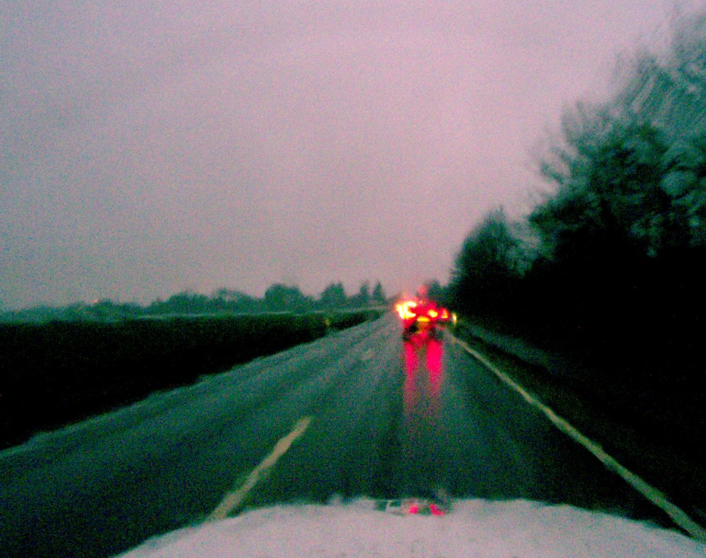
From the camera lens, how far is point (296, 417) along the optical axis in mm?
6909

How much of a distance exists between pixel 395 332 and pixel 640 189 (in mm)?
12336

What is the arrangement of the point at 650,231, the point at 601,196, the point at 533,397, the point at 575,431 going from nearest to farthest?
the point at 575,431 → the point at 533,397 → the point at 650,231 → the point at 601,196

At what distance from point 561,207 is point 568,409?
12.4 metres

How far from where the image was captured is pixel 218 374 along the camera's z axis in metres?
13.2

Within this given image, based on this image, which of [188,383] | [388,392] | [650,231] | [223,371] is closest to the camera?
[388,392]

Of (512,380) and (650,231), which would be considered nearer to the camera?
(512,380)

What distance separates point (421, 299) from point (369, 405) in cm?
1677

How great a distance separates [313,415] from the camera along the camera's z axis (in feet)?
23.3

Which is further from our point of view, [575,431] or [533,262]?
[533,262]

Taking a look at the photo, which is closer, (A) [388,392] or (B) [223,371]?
(A) [388,392]

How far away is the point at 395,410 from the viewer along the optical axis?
7326 mm

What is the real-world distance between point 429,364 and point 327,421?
713 inches

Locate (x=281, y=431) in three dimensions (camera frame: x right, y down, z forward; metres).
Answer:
(-0.84, 1.83, 6.30)

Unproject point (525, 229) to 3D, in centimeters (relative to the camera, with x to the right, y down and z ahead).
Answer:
(659, -184, 1923)

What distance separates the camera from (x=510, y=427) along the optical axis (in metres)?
6.07

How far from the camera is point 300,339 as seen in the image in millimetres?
27363

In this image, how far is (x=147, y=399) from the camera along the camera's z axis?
977 cm

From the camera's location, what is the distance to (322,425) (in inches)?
266

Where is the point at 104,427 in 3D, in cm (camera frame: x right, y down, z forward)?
(-359, 215, 792)

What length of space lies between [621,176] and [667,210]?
119 inches

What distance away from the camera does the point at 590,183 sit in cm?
1831

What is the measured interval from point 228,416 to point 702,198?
14657 mm
